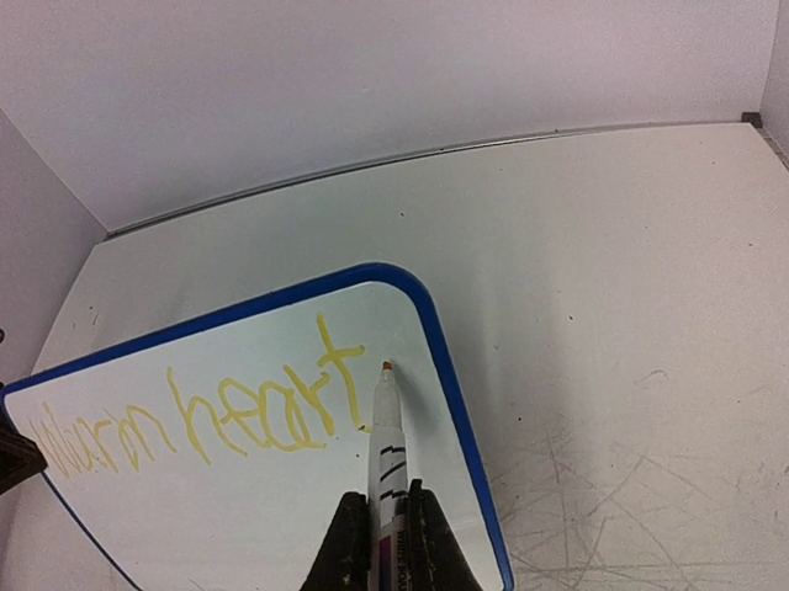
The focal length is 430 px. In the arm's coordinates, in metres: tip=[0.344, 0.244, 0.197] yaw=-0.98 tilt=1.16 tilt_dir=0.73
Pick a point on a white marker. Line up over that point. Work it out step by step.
White marker: pixel (388, 457)
Spot straight below the gripper: (466, 541)
Gap right in the picture ≈ -0.001 m
Gap up in the picture ≈ 0.013 m
Picture right, in the arm's axes = (cos(yaw), sin(yaw)) = (cos(-0.98), sin(-0.98)) = (0.557, -0.830)
Picture up, in the arm's axes = (-sin(yaw), cos(yaw)) = (0.830, 0.557)
Move = gap right · picture right + gap up · picture up = -0.001 · (0.557, -0.830) + 0.013 · (0.830, 0.557) = (0.010, 0.008) m
Target = tip + move = (0.344, 0.244) + (0.010, 0.008) = (0.354, 0.252) m
Distance to move = √(0.010² + 0.008²) = 0.013 m
Lined up before moving (within 0.02 m)? 0.013 < 0.02, so yes
